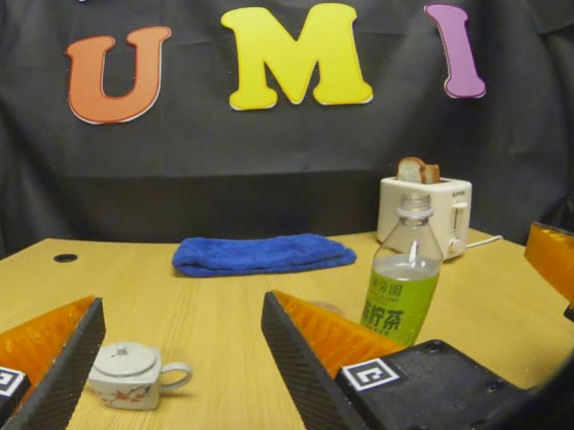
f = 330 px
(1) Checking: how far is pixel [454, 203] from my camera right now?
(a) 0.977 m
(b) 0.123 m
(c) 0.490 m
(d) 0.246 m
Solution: (c) 0.490 m
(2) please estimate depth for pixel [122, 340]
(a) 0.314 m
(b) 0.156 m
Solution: (a) 0.314 m
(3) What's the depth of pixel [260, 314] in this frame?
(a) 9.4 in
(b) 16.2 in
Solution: (b) 16.2 in
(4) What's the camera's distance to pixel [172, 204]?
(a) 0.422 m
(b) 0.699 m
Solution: (b) 0.699 m
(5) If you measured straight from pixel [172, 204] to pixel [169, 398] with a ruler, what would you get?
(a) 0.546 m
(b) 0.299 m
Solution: (a) 0.546 m
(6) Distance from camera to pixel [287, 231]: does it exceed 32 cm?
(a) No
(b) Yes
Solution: (b) Yes
